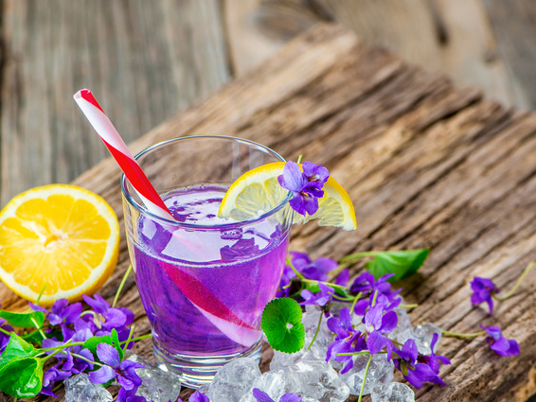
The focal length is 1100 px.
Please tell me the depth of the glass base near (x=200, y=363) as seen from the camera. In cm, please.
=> That's 53.7 centimetres.
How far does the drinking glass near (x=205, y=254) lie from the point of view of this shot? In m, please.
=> Depth: 0.492 metres.
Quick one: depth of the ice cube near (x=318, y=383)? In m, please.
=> Around 0.522 metres.
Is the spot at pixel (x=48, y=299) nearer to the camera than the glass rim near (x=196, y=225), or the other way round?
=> the glass rim near (x=196, y=225)
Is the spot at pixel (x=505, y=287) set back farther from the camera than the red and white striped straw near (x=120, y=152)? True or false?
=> true
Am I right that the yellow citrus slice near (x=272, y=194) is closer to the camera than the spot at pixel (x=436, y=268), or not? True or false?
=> true
